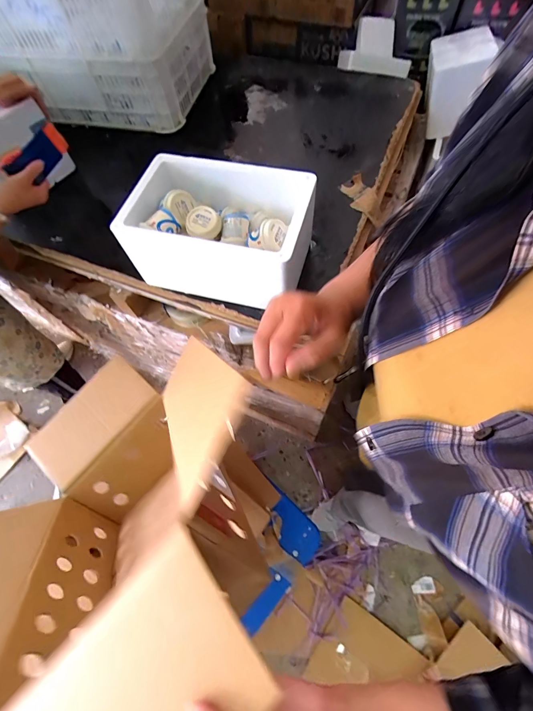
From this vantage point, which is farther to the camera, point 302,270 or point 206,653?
point 302,270

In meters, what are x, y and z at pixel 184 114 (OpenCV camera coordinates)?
(-0.245, -0.720, 0.954)

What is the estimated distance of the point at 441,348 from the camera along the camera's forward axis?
243mm

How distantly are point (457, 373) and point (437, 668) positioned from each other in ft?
3.950

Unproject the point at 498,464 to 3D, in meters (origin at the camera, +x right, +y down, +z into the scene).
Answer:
(0.133, 0.062, 0.183)

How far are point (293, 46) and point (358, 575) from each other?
188.2 centimetres

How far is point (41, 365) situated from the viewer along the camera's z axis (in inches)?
41.74

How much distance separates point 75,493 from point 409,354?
76.5cm

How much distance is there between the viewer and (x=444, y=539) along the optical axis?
0.230m

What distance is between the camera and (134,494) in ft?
2.492

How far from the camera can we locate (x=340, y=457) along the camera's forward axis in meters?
1.305

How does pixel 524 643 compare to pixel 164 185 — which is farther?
pixel 164 185

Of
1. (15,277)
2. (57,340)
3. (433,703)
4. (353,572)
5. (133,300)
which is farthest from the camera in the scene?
(57,340)

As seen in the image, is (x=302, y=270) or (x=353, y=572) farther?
(x=353, y=572)

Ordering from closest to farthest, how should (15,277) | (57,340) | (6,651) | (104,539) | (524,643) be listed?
(524,643) < (6,651) < (104,539) < (15,277) < (57,340)

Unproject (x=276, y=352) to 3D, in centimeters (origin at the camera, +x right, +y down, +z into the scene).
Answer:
(1.0, -0.3, 32.0)

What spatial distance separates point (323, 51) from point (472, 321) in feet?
4.567

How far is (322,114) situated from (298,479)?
4.104 ft

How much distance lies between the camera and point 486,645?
938 mm

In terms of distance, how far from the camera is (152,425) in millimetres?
748

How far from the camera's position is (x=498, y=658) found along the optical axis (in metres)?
0.909

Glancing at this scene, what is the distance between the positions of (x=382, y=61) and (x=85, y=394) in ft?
4.625

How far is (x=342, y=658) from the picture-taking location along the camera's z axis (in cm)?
102.3
